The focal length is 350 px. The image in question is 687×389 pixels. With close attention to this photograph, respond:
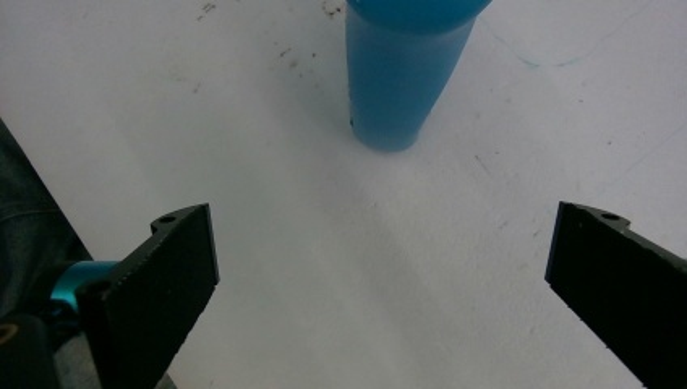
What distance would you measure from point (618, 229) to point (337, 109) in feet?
0.592

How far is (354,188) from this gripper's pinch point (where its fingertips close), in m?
0.114

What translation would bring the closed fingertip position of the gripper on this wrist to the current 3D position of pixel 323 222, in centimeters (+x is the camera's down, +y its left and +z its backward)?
(1.2, 2.1, -11.3)

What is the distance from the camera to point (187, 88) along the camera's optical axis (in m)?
0.240

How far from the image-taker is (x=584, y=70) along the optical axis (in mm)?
227

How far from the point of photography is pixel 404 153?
0.227 m

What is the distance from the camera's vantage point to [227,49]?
241 mm

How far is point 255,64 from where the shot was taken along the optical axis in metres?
0.239

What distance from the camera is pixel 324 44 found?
23.7 cm

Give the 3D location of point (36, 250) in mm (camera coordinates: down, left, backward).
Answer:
(51, 278, -317)

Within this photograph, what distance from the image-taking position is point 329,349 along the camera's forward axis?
0.217 metres

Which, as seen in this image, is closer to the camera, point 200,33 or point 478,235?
point 478,235

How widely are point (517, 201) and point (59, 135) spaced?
31.0cm

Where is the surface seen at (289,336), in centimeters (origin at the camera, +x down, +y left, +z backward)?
(8.9, 3.4, -22.0)

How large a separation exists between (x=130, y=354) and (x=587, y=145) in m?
0.257

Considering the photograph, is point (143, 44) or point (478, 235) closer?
point (478, 235)

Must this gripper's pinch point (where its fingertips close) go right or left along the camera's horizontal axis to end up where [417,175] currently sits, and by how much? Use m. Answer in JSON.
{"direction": "right", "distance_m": 0.038}

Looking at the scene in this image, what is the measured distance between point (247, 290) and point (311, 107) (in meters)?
0.126

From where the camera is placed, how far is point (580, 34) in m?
0.229

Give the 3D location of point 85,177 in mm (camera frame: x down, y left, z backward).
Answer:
(-11, 175, -238)

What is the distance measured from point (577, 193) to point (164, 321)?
236mm

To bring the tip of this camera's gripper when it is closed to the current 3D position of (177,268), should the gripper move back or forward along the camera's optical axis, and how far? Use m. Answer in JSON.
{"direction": "back", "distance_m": 0.032}

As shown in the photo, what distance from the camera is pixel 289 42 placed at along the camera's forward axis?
239 mm

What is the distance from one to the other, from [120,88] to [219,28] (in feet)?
0.263

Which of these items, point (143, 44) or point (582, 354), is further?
point (143, 44)
